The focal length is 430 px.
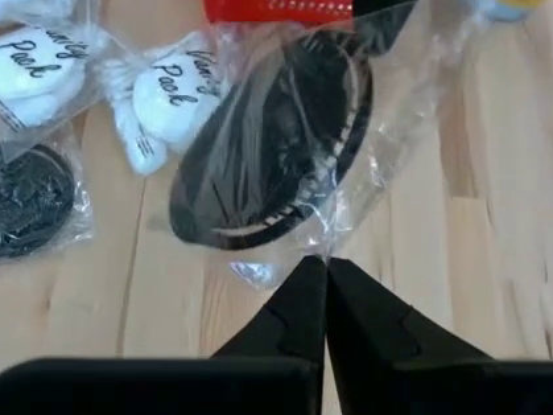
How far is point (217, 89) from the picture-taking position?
0.929ft

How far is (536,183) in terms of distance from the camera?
35.0 cm

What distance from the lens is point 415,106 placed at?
34.5 cm

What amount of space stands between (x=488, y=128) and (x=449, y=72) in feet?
0.194

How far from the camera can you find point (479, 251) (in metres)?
0.322

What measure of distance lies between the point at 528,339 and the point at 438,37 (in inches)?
10.09

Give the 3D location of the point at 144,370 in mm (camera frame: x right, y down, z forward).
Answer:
(-11, 13, 36)

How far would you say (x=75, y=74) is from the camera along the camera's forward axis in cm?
26.3

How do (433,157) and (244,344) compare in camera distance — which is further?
(433,157)

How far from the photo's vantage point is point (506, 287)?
319mm

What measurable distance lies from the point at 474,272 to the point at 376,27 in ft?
0.801

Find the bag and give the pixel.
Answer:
(305,251)

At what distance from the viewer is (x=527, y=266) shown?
1.073 feet

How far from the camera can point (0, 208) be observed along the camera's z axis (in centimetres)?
24.8

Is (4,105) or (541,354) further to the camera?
(541,354)

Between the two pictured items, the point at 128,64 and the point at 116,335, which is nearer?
the point at 116,335

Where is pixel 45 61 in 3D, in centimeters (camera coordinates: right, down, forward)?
(-14.0, -8.9, 25.8)

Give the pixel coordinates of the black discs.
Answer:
(272, 156)

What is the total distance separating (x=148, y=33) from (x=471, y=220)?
0.920 feet
